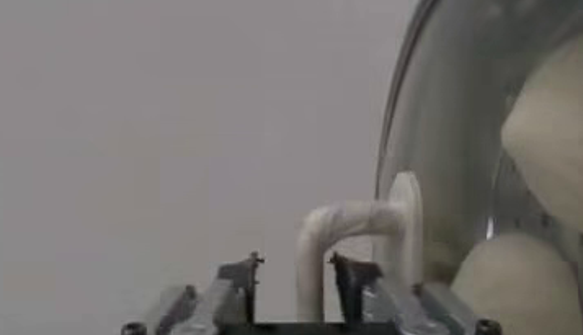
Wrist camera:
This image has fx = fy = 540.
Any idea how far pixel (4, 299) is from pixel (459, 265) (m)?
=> 0.40 m
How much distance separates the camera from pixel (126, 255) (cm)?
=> 49 cm
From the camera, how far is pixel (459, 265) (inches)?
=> 12 in
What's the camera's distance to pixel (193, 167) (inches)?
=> 19 in
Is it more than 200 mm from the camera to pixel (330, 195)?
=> yep
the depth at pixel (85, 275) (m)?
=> 0.49 m
